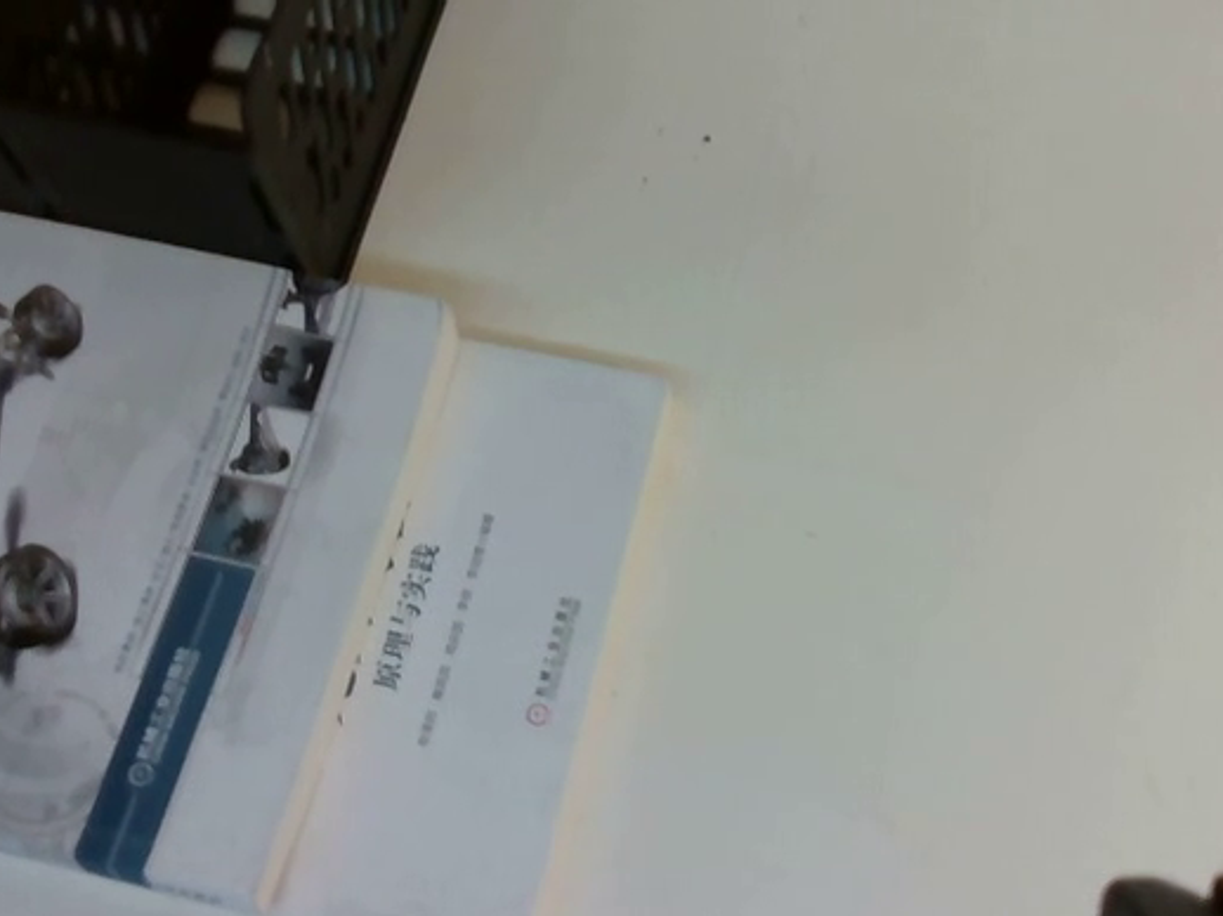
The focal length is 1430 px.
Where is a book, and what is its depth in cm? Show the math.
Position in the image: (149, 454)
Edges: (48, 858), (171, 249)
Apparent size = √((171 - 48)² + (858 - 249)²) = 621 px
Real size ≈ 19.1 cm
Depth = focal length × real size / apparent size = 1430 × 19.1 / 621 = 44.0 cm
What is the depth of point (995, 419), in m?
0.454
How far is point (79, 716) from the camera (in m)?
0.412
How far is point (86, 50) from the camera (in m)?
0.471
